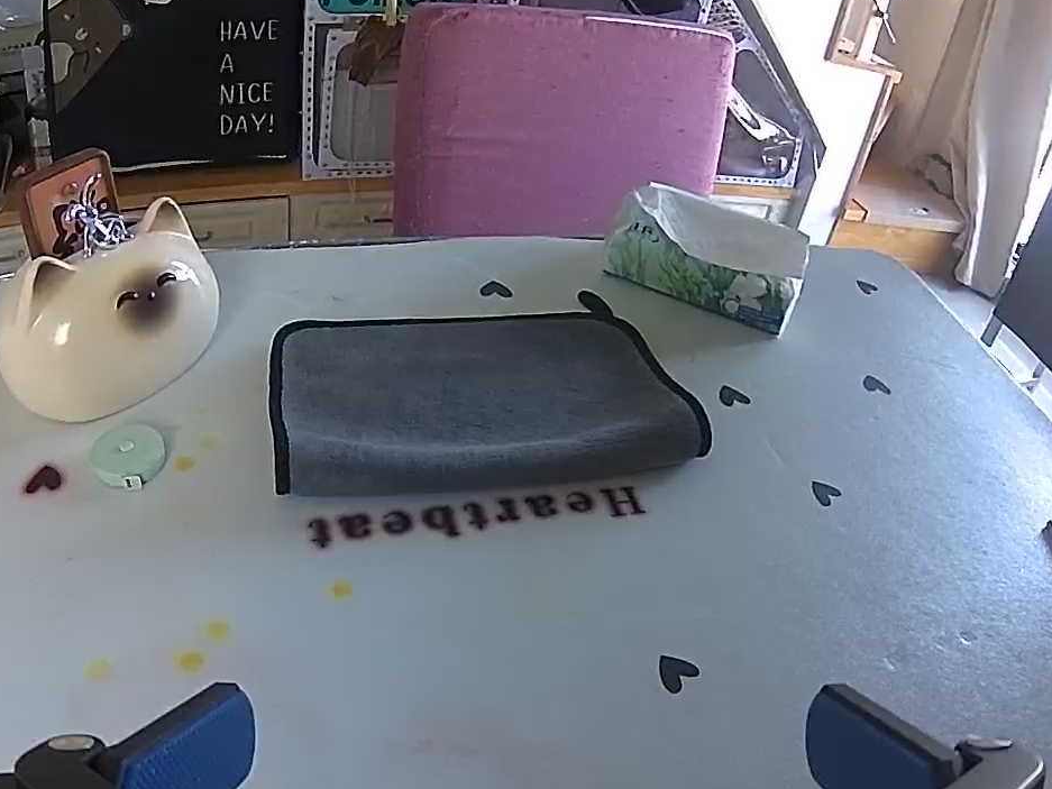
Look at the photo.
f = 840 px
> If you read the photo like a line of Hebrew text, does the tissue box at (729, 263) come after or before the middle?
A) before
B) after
A
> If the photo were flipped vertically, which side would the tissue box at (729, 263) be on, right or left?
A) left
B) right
B
